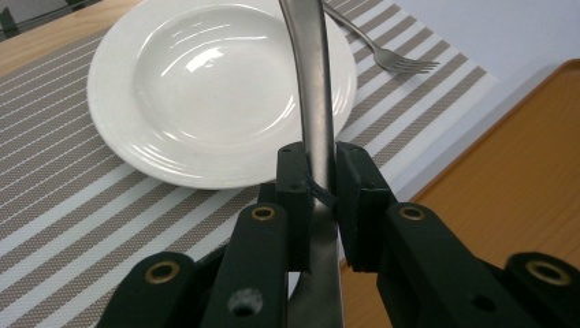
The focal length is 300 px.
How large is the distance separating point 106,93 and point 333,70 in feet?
0.596

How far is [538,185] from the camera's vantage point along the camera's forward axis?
247mm

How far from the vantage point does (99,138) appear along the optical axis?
248 millimetres

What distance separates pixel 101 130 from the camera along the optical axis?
0.690 ft

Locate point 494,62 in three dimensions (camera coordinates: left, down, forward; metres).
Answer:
(-0.213, -0.106, 0.306)

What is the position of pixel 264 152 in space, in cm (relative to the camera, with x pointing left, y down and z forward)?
(1.9, -0.9, 22.1)

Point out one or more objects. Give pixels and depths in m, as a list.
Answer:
- spoon (316, 129): 0.097 m

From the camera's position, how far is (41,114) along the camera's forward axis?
25.5 centimetres

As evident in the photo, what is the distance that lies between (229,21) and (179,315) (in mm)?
287

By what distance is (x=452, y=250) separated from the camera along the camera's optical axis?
2.37 inches

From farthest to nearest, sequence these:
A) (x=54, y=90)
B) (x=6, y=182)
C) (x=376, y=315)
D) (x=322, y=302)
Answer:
(x=54, y=90) > (x=6, y=182) > (x=376, y=315) > (x=322, y=302)

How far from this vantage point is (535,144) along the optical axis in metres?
0.263

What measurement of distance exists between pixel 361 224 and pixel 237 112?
19.9cm

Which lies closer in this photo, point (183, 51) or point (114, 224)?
point (114, 224)

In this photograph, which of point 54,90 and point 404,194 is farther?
point 54,90

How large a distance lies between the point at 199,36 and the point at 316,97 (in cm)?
22.8

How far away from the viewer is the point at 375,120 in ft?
0.881

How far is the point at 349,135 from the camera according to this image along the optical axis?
261 millimetres
